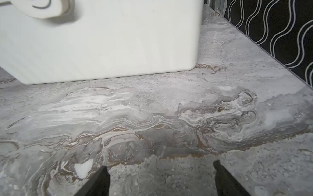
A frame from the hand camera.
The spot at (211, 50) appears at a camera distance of 10.2 in.
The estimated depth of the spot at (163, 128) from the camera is 7.0 in.
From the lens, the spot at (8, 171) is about 7.1 in away.
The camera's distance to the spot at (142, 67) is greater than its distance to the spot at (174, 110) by 1.4 in.
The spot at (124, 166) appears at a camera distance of 6.2 in.
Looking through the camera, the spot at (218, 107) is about 7.0 in away.
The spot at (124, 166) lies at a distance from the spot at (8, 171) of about 5.6 in.
